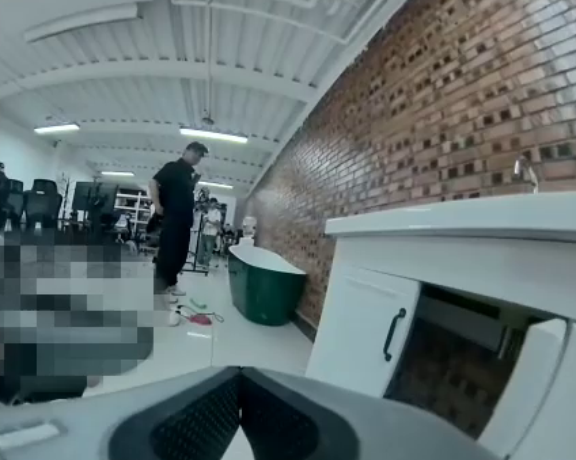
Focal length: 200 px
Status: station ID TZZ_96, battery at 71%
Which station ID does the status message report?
The status message reports station ID TZZ_96.

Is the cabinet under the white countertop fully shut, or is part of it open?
Part of it is open

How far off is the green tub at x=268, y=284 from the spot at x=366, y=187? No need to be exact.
about 106 centimetres

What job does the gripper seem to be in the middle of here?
It seems to be working near a white sink cabinet, perhaps opening or closing its doors, though the exact task isn't certain.

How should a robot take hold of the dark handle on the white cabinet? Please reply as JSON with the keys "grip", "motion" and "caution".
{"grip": "close the jaws around the middle of the handle", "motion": "pull or push gently, following the door's swing", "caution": "avoid hitting the countertop or the neighbouring door"}

